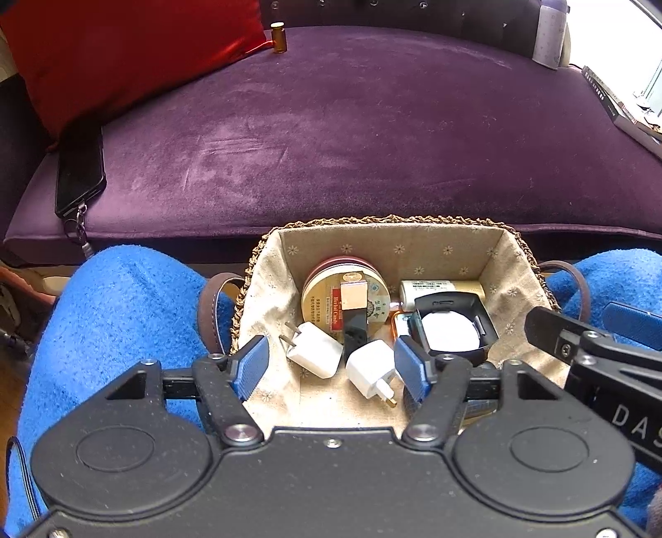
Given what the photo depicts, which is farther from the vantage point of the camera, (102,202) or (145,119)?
(145,119)

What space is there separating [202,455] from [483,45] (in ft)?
2.333

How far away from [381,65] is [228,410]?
0.448 m

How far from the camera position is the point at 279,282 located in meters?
0.251

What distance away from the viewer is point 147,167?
27.9 centimetres

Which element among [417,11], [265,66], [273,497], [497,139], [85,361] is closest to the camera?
[273,497]

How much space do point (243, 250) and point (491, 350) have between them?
0.809 ft

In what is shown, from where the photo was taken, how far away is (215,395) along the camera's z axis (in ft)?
0.244

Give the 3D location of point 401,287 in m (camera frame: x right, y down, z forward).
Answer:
(0.062, 0.016, 0.278)

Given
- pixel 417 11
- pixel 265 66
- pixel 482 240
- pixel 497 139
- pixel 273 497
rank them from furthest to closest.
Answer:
pixel 417 11 → pixel 265 66 → pixel 497 139 → pixel 482 240 → pixel 273 497

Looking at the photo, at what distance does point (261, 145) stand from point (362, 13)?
0.444 metres

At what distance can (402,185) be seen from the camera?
264 mm

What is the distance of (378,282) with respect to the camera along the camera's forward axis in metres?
0.249

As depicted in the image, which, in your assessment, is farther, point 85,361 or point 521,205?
point 521,205

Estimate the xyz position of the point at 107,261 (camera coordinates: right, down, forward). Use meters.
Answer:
(-0.136, -0.005, 0.150)

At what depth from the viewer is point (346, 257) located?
25.9cm

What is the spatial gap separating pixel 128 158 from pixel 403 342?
354mm

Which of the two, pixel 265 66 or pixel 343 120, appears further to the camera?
pixel 265 66

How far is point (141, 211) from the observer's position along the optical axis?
0.258 meters

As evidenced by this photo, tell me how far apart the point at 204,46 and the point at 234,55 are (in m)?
0.054

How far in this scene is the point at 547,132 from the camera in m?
0.311

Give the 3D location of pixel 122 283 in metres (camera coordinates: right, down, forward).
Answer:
(-0.117, 0.008, 0.142)

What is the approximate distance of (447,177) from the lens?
267mm
